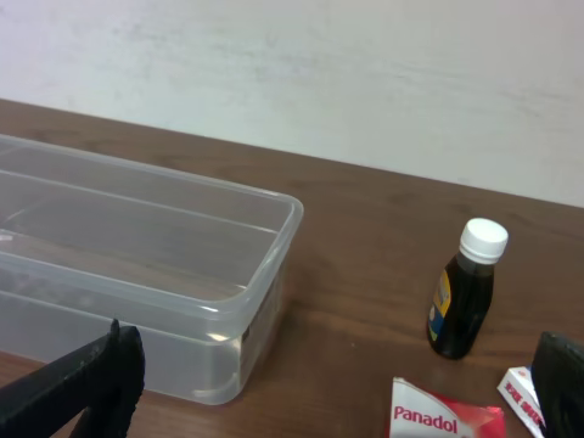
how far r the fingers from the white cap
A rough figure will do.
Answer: 205 millimetres
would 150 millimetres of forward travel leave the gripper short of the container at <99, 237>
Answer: yes
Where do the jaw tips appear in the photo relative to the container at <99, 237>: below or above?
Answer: below
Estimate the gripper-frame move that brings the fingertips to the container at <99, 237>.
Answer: 215 millimetres to the left, 91 millimetres down, 238 millimetres forward
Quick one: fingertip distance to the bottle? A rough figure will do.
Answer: 214 millimetres
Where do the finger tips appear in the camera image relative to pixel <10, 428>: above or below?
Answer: above
